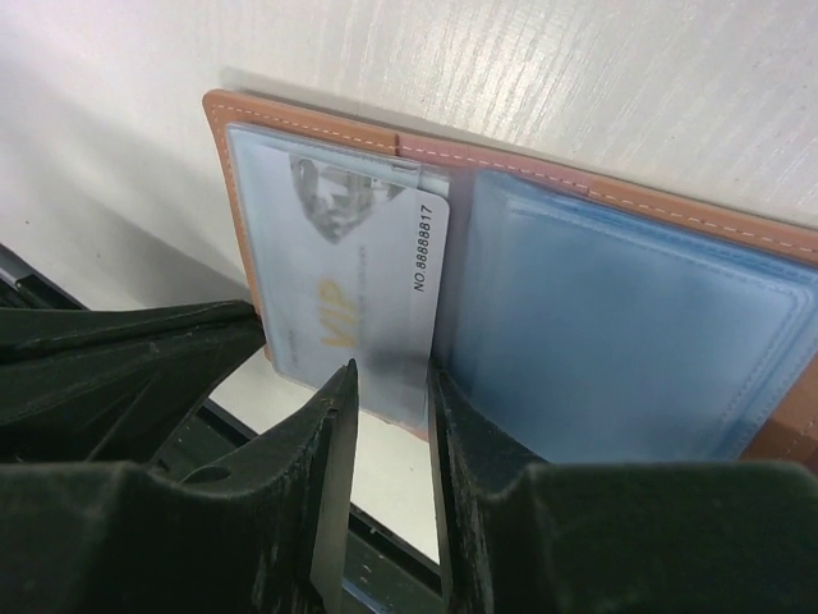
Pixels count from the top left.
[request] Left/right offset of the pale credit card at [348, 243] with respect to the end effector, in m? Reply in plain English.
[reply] I need to move sideways to line up with the pale credit card at [348, 243], and the move is 0.010 m to the left.
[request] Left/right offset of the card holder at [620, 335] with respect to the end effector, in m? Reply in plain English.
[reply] I need to move sideways to line up with the card holder at [620, 335], and the move is 0.050 m to the right.
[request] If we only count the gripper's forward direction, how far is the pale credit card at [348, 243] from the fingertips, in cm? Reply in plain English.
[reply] Looking down the gripper's axis, the fingertips are behind the pale credit card at [348, 243] by 1.6 cm.
